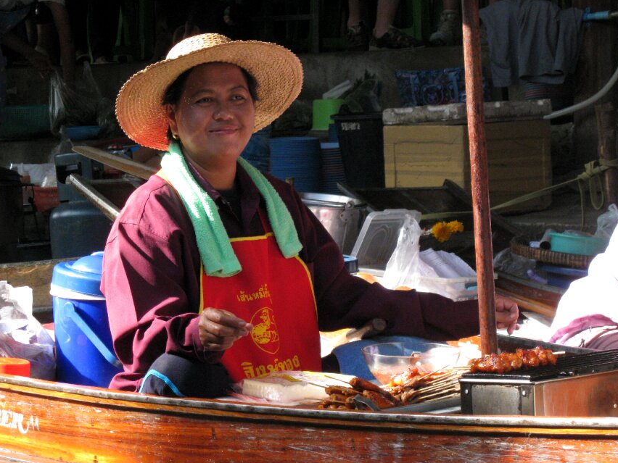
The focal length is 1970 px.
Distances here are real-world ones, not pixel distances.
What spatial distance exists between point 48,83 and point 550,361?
12999mm

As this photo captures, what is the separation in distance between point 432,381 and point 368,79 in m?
10.4

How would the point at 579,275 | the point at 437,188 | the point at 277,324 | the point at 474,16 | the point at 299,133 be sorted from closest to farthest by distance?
the point at 474,16, the point at 277,324, the point at 579,275, the point at 437,188, the point at 299,133

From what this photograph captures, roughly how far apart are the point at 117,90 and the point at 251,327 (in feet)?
45.2

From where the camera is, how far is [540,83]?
13.7m

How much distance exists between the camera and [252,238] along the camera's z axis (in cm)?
562

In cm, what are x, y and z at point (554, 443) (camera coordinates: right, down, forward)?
(52, 45, 416)

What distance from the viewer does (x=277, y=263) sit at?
18.8 feet

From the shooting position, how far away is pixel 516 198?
12.2 m

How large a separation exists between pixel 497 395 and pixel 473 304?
5.25 ft

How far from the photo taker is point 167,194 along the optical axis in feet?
17.6

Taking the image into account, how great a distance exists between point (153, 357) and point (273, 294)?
705 mm

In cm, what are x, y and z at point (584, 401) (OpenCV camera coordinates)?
(63, 38, 447)

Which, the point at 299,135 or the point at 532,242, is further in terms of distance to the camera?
the point at 299,135

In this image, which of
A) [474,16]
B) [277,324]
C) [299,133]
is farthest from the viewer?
[299,133]

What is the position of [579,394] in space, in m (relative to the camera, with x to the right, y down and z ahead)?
(0.61, 0.37, 4.44)

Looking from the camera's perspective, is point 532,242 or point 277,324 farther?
point 532,242

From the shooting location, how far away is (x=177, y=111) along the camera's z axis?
18.6 ft

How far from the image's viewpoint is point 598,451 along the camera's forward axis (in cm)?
407

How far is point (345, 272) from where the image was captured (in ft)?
20.2

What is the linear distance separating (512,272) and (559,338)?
11.6 feet

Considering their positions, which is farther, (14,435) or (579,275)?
(579,275)

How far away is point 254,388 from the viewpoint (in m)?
5.10
